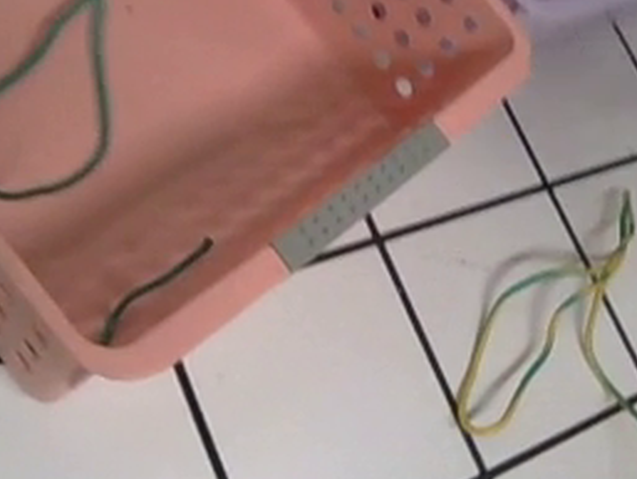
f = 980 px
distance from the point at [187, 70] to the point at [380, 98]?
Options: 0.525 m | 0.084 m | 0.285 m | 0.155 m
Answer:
0.084 m
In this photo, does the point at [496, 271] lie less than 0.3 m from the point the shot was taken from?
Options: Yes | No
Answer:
No
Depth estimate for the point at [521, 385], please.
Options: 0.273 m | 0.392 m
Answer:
0.392 m
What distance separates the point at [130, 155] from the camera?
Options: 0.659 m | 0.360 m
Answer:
0.360 m
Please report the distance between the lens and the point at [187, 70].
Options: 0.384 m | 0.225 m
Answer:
0.384 m
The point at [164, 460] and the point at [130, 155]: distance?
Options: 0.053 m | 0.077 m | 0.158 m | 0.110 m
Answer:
0.110 m
